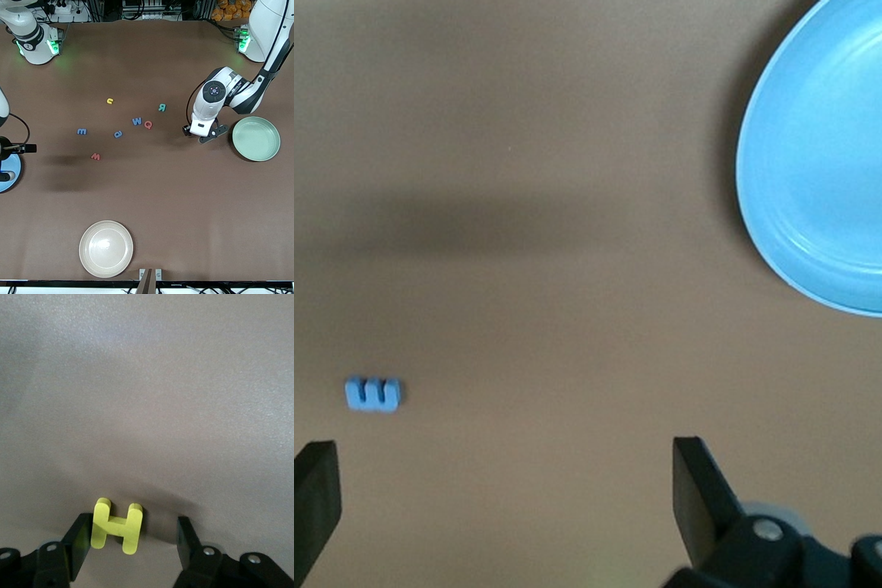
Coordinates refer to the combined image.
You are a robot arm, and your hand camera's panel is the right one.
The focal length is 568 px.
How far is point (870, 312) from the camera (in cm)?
31.6
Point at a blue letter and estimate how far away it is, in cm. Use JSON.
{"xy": [375, 392], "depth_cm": 38.9}
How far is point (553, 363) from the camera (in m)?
0.38
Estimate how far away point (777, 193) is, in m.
0.30
